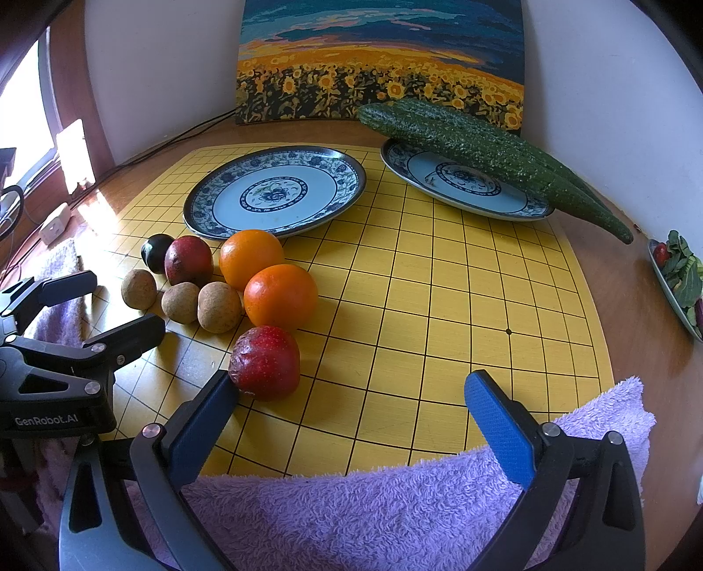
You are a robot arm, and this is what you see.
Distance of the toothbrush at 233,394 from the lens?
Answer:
Not in the image.
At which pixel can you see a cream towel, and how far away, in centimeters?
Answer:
Cream towel not visible.
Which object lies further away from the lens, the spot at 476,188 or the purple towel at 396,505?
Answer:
The spot at 476,188.
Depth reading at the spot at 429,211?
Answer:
19.5 centimetres.
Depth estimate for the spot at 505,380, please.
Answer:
11.3 centimetres.
